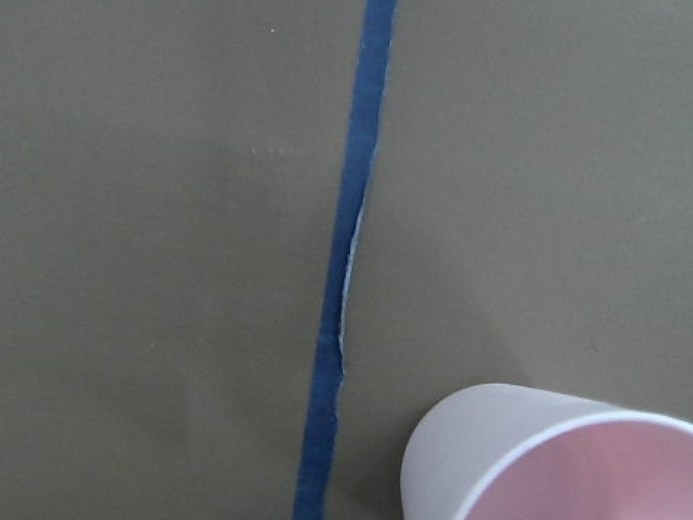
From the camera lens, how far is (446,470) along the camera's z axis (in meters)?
0.169

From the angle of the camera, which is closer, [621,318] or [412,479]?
[412,479]

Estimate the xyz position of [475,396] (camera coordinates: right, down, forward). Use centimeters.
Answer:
(3.8, 4.0, 20.4)

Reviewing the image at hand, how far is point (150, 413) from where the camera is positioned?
0.206m

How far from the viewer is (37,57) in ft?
0.659

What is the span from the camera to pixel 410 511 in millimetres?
178

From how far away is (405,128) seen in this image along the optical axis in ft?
0.696

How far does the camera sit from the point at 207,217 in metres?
0.206

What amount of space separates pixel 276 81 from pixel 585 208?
0.106m

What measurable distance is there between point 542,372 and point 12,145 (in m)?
0.176

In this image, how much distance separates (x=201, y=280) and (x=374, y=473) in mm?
80

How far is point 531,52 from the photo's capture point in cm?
21.6

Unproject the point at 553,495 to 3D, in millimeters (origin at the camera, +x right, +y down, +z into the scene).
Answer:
(64, 73, 214)

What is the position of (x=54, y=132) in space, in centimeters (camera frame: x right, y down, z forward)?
(-8.7, -3.8, 20.2)

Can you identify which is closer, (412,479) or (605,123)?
(412,479)

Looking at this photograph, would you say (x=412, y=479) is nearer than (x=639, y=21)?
Yes

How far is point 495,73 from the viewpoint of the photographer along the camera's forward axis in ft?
0.705

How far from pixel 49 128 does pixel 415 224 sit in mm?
114

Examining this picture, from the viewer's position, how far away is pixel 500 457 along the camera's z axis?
155mm

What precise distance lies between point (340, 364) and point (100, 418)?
73 millimetres

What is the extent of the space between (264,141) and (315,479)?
105 millimetres
